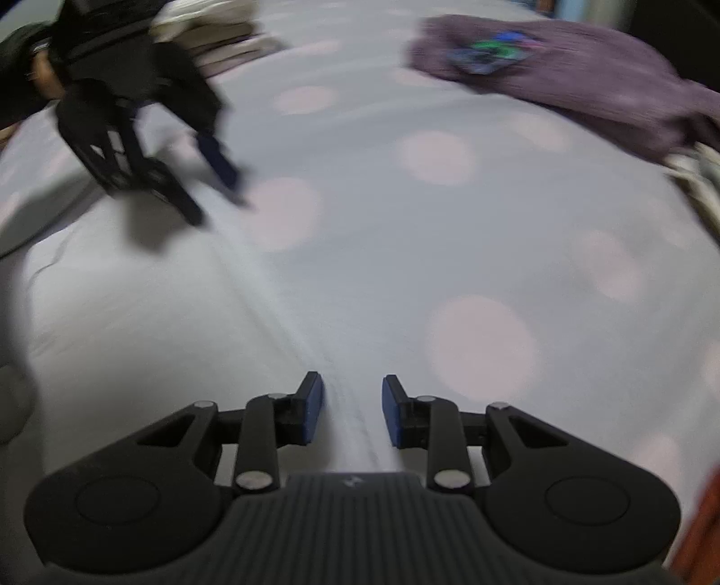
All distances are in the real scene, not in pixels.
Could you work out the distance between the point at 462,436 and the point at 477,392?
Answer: around 0.136 m
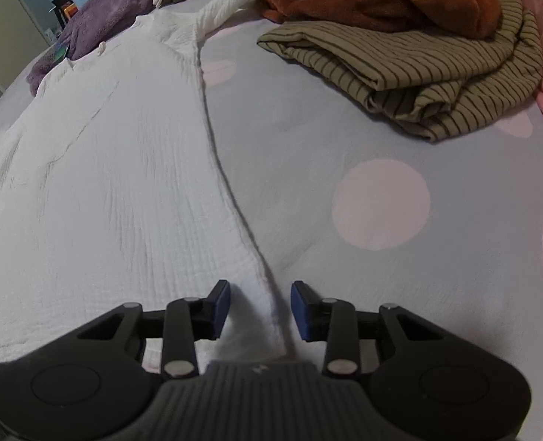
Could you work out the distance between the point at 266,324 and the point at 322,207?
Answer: around 0.086 m
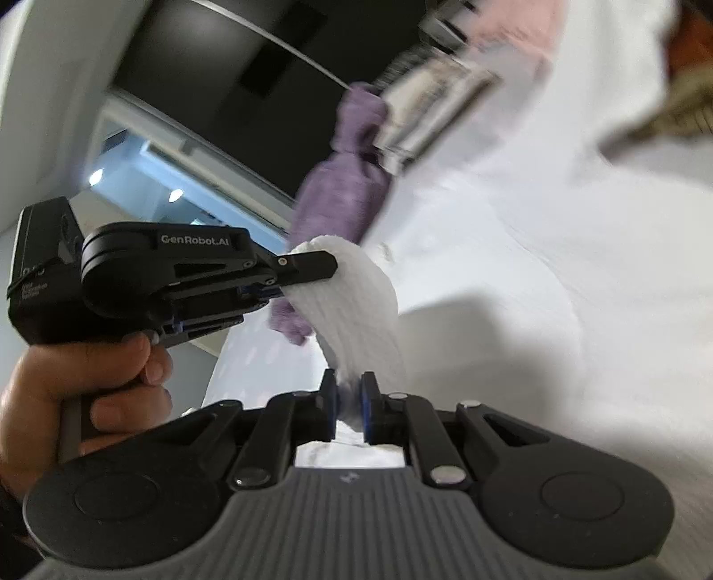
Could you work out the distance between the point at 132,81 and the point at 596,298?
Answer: around 2.734 m
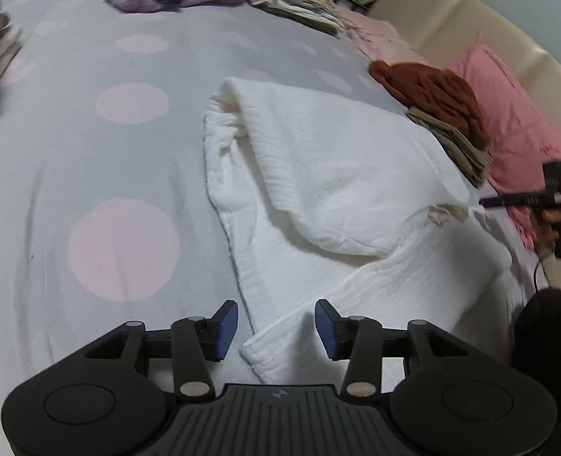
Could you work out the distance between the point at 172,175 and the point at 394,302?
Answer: around 0.205 m
